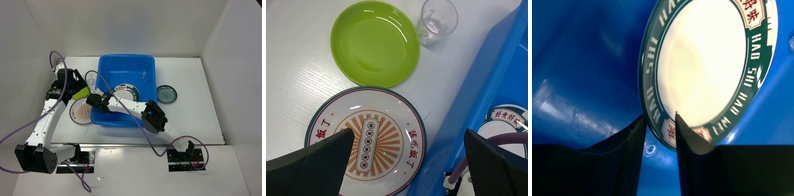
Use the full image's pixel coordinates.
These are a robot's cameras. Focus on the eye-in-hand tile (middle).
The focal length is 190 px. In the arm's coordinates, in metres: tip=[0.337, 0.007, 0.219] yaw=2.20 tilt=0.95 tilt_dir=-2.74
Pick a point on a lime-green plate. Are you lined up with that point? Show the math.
Lime-green plate: pixel (374, 42)
Going straight down, the gripper lands at: (378, 123)
Offset right in the picture ≈ -0.010 m
Offset up in the picture ≈ 0.144 m
Picture right, in the arm's axes = (cos(yaw), sin(yaw)) = (cos(2.20), sin(2.20)) = (-0.589, 0.808)
Picture up, in the arm's axes = (-sin(yaw), cos(yaw)) = (-0.808, -0.589)
Move = offset right * picture right + offset up * picture up = -0.010 * (-0.589, 0.808) + 0.144 * (-0.808, -0.589) = (-0.110, -0.093) m
New position = tip + move = (0.337, 0.007) + (-0.110, -0.093) = (0.227, -0.086) m
Length of the move = sqrt((-0.110)^2 + (-0.093)^2) = 0.144 m
Lined up (within 0.02 m)? 0.144 >= 0.02, so no
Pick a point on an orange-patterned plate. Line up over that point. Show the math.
Orange-patterned plate: pixel (366, 143)
Going straight down, the gripper lands at: (378, 123)
Offset right in the picture ≈ -0.021 m
Offset up in the picture ≈ -0.036 m
Picture right, in the arm's axes = (cos(yaw), sin(yaw)) = (cos(2.20), sin(2.20)) = (-0.589, 0.808)
Picture up, in the arm's axes = (-sin(yaw), cos(yaw)) = (-0.808, -0.589)
Move = offset right * picture right + offset up * picture up = -0.021 * (-0.589, 0.808) + (-0.036) * (-0.808, -0.589) = (0.041, 0.004) m
New position = tip + move = (0.337, 0.007) + (0.041, 0.004) = (0.378, 0.011) m
Length of the move = sqrt(0.041^2 + 0.004^2) = 0.041 m
Lined up before the move (within 0.02 m)? 0.041 >= 0.02, so no
